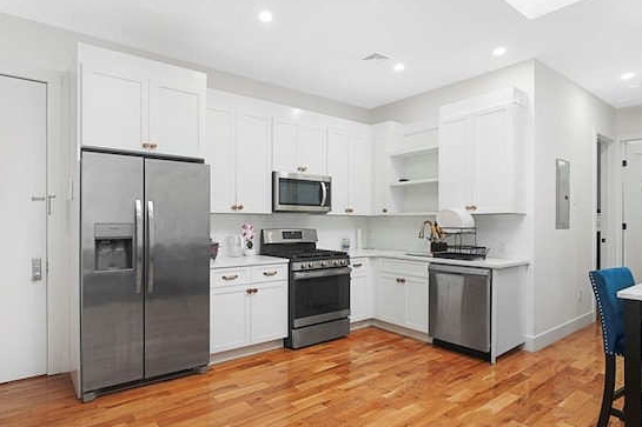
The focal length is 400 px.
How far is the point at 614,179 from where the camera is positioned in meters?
5.58

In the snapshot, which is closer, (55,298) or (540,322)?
(55,298)

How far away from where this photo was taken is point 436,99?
4866 mm

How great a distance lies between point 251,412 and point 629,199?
5768 millimetres

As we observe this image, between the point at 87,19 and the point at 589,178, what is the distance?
5510 mm

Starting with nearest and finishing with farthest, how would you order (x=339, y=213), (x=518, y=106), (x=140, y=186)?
(x=140, y=186) < (x=518, y=106) < (x=339, y=213)

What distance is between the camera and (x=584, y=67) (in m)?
4.23

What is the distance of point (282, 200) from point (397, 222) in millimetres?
1773

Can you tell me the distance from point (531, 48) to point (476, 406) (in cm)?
309

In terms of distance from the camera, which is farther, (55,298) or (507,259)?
(507,259)

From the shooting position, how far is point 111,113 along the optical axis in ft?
9.47

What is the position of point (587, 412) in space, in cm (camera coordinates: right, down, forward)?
(174, 130, 276)

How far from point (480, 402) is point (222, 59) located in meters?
3.62

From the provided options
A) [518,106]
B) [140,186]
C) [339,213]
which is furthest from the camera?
[339,213]

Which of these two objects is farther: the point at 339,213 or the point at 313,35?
the point at 339,213

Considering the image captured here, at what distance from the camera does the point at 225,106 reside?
12.7 feet

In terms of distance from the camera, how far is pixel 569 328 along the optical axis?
4597mm

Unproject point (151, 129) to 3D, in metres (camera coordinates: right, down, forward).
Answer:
(-1.33, -0.66, 3.08)

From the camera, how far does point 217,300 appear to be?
11.4 ft

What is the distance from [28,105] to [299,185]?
254 cm

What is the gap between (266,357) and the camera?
12.2 ft

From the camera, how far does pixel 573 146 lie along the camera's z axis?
184 inches

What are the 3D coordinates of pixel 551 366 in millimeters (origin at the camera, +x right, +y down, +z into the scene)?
(1988, 1322, 3618)
